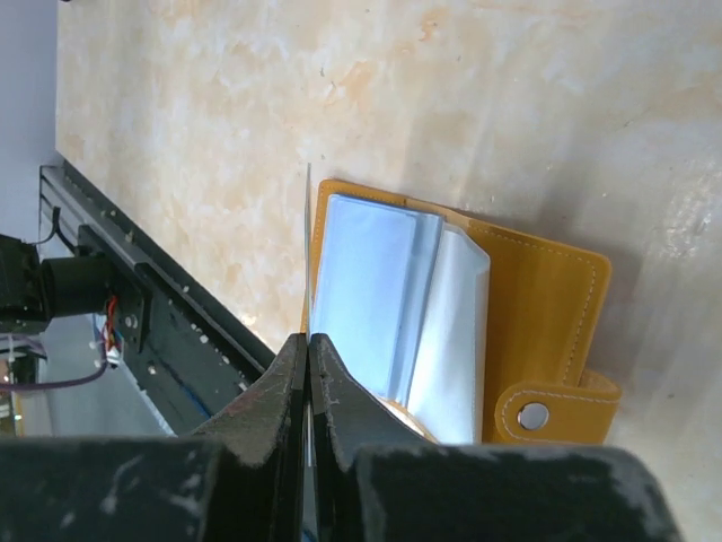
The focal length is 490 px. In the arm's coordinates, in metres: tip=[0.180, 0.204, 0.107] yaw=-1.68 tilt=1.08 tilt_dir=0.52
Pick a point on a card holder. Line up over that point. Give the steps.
Card holder: at (549, 400)
Going straight down, the gripper lands at: (443, 317)
Offset right in the image ≈ 0.051 m
Offset up in the image ≈ -0.018 m
Image right, in the arm's axes = (cos(yaw), sin(yaw)) = (cos(-1.68), sin(-1.68)) = (-0.109, -0.994)
Image up, in the arm's axes = (-sin(yaw), cos(yaw)) = (0.994, -0.109)
Move = offset right × image right + offset up × image up = 0.051 × (-0.109, -0.994) + (-0.018) × (0.994, -0.109) = (-0.023, -0.049) m
Target = tip + move = (0.180, 0.204) + (-0.023, -0.049) = (0.157, 0.155) m
Distance to move = √((-0.023)² + (-0.049)²) = 0.054 m
Lined up already (within 0.02 m)? 0.054 ≥ 0.02, so no
